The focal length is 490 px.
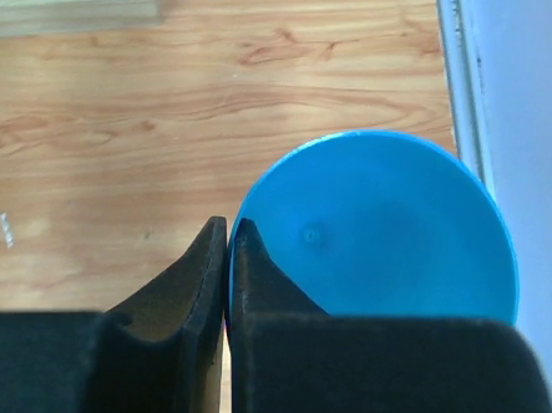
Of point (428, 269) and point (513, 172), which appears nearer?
point (428, 269)

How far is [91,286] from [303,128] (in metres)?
0.213

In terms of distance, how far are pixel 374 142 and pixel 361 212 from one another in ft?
0.105

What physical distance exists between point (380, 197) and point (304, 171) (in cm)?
2.8

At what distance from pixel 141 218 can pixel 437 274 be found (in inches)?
10.83

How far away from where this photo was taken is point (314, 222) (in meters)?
0.174

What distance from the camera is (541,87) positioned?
413mm

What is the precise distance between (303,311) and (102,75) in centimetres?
35.8

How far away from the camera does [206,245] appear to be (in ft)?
0.383

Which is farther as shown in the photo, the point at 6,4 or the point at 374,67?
the point at 374,67

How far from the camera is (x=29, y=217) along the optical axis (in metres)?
0.371

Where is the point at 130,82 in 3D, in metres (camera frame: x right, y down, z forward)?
(-0.120, -0.102, 0.387)

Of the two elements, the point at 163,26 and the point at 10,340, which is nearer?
the point at 10,340

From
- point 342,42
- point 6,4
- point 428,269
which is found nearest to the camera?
point 428,269

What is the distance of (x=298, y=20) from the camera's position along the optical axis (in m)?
0.412

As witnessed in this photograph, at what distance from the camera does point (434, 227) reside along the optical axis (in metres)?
0.160

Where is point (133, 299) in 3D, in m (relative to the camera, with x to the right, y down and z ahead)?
(-0.025, 0.016, 0.086)

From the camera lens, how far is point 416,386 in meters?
0.032

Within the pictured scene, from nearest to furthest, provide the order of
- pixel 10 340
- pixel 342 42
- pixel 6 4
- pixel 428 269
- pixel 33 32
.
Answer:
1. pixel 10 340
2. pixel 428 269
3. pixel 6 4
4. pixel 33 32
5. pixel 342 42

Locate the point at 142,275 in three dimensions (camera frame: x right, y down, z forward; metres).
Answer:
(-0.105, 0.054, 0.383)

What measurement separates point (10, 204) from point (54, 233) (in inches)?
1.60

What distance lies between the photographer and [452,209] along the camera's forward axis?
15.2cm

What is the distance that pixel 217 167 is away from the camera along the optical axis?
39.6 centimetres
